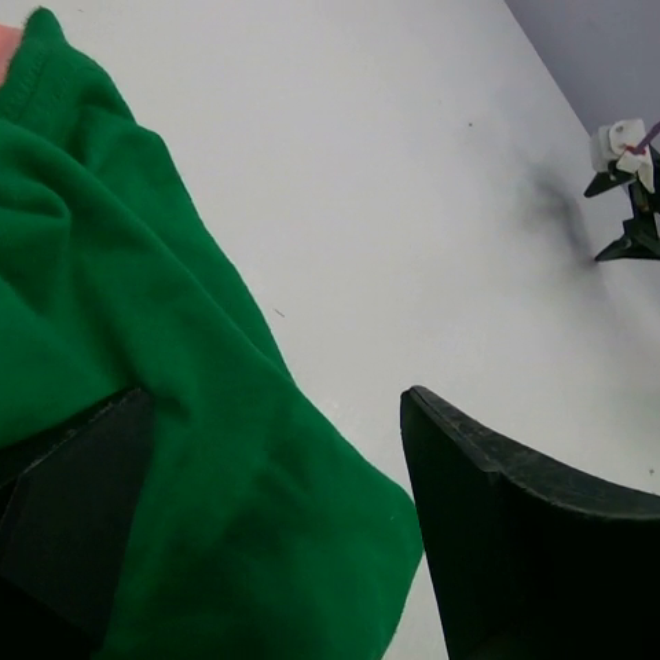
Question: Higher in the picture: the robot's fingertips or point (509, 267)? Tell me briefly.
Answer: In the picture, point (509, 267) appears higher than the robot's fingertips.

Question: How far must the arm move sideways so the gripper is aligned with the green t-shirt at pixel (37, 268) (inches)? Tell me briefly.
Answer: Should be 1.9 inches left.

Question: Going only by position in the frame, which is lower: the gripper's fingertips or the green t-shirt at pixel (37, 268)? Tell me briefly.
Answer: The gripper's fingertips are lower in the frame.

